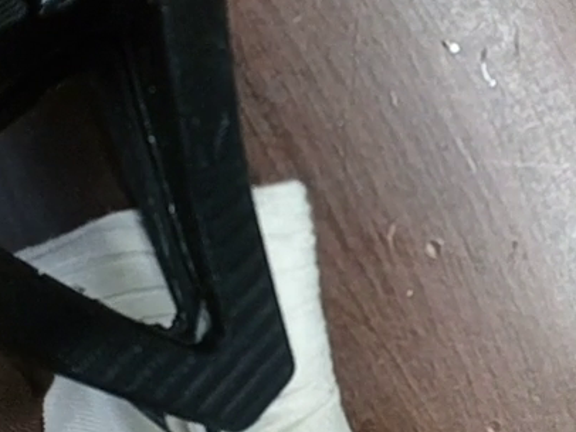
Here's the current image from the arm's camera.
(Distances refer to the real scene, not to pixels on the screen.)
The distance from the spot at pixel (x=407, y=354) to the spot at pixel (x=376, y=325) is 9 mm.
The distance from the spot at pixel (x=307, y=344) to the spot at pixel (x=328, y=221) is 27 mm.
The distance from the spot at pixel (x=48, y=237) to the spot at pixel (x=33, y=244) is 5 mm.
